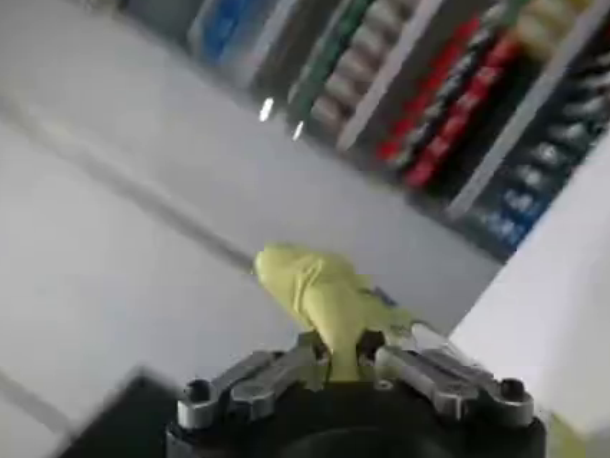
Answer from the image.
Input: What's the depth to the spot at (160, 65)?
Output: 188.1 centimeters.
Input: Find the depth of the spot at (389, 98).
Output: 153.7 centimeters.
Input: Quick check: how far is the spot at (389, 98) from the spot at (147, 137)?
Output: 102.1 centimeters.
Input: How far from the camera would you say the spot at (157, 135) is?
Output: 195.3 centimeters.
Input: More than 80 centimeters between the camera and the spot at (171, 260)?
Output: Yes.
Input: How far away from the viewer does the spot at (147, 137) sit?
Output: 195.9 centimeters.
